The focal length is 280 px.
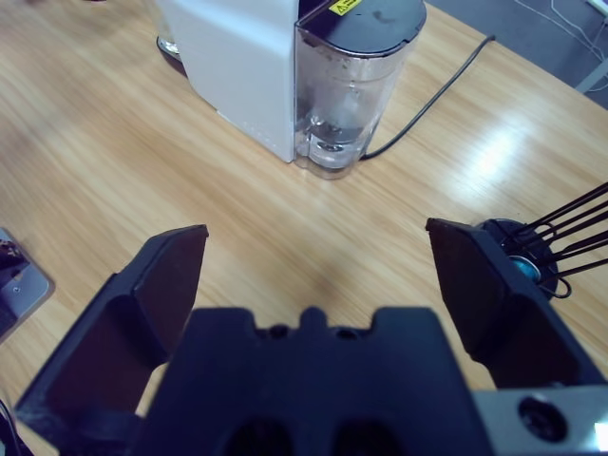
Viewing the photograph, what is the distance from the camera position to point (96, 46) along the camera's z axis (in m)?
0.403

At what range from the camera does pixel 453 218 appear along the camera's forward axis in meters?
0.348

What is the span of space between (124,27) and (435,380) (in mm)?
598

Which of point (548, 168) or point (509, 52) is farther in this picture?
point (509, 52)

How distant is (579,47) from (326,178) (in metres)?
2.465

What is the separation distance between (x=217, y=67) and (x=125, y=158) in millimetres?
157

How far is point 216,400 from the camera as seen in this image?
0.044 m

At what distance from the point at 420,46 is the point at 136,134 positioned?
1.463ft

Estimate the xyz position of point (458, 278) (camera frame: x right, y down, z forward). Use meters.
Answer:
(0.050, 0.013, 0.096)

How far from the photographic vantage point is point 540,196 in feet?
1.208

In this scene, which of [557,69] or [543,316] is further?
[557,69]

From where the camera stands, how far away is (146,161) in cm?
34.3

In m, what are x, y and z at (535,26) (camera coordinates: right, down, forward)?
(1.435, -1.386, 1.742)

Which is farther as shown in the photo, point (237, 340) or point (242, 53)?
point (242, 53)

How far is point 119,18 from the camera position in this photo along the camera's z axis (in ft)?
1.398

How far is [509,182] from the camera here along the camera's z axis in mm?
372

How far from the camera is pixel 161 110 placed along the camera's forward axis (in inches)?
14.59

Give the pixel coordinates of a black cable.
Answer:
[434, 98]
